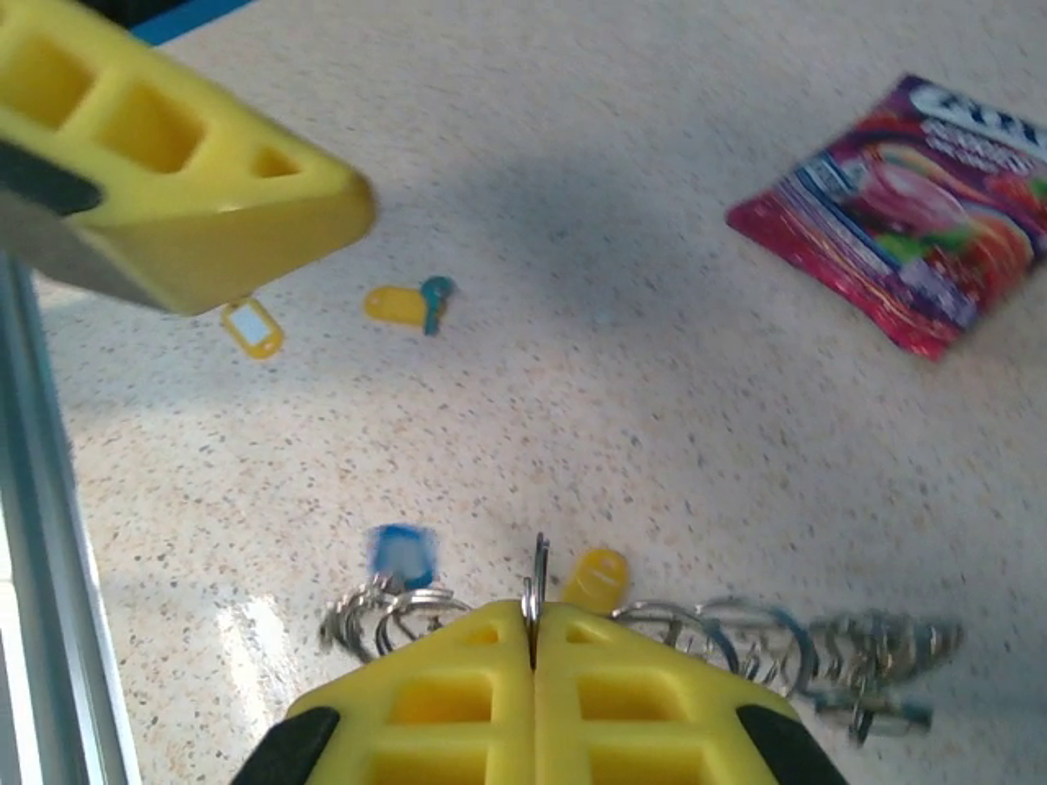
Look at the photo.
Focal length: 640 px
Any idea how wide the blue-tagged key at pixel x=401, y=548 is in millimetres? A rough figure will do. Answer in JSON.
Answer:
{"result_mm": 29}
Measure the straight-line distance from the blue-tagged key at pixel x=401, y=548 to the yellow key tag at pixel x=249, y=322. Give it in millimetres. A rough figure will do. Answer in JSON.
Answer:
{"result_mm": 171}
